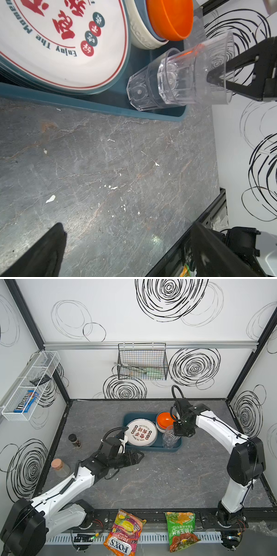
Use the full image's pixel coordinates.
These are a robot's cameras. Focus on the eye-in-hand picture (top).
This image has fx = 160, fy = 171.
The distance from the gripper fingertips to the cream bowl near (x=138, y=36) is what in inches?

10.2 inches, roughly.

